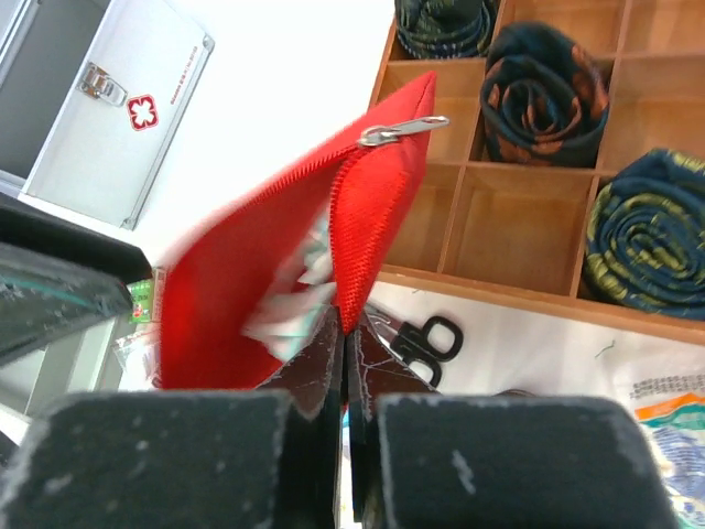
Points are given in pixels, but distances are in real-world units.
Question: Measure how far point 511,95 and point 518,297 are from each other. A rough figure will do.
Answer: approx. 140 mm

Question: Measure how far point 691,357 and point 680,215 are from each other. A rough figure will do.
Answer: approx. 84 mm

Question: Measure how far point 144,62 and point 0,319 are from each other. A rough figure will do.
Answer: approx. 402 mm

